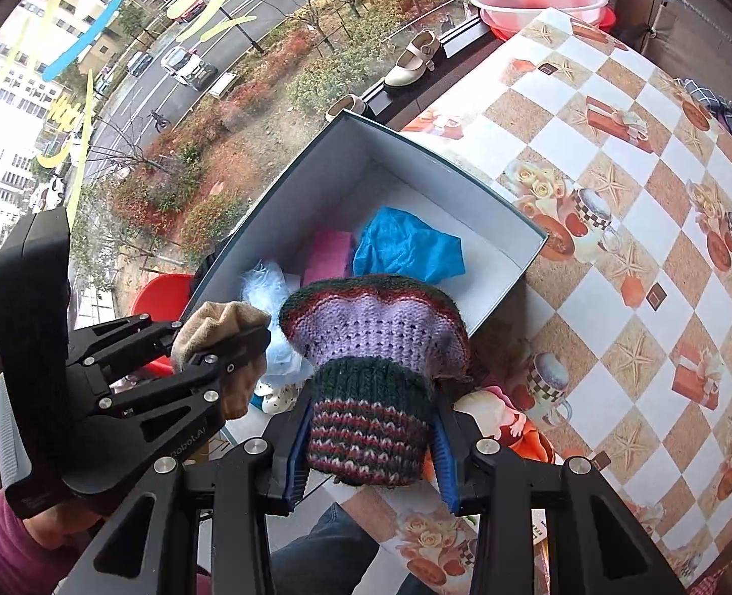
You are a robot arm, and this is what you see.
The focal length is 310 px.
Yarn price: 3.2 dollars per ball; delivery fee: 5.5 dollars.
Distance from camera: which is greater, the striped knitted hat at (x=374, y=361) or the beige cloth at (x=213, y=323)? The beige cloth
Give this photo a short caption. Gripper holding a striped knitted item
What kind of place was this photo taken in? Beside a window overlooking a street
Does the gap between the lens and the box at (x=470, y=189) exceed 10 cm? Yes
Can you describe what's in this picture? A black gripper holds a striped knitted item in front of an open box with colorful cloth-like items inside, next to a patterned tablecloth and a window above a street.
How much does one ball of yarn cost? One ball of yarn costs 3.2 dollars.
